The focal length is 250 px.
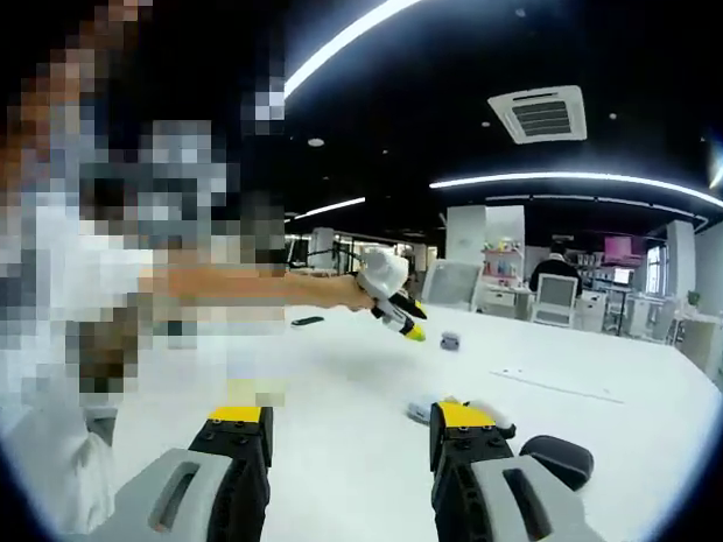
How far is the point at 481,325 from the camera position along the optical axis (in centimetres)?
77.8

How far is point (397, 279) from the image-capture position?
1.277 ft

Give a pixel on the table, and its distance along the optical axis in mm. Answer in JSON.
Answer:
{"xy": [342, 458], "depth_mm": 189}

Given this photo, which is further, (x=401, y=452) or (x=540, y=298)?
(x=540, y=298)

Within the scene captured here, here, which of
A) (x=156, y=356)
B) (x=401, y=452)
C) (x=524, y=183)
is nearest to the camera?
(x=401, y=452)

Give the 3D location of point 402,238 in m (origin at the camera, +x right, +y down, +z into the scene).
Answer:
(0.933, -0.742, 5.501)

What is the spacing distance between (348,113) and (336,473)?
302.2cm

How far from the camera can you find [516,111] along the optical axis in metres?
1.597

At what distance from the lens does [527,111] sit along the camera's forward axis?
1.525m

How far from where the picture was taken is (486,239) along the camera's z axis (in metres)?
3.849

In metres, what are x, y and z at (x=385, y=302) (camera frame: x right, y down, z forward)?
(0.041, 0.054, 0.424)

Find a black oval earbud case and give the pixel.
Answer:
[557,459]

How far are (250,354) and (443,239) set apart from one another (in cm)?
566.9

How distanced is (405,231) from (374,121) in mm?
3178

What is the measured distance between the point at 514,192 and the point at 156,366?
5489mm

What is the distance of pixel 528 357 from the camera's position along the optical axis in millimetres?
459

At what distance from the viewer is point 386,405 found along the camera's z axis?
0.299m

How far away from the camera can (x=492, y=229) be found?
3.802 meters

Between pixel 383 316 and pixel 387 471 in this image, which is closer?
pixel 387 471

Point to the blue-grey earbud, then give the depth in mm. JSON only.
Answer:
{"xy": [449, 340], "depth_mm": 548}
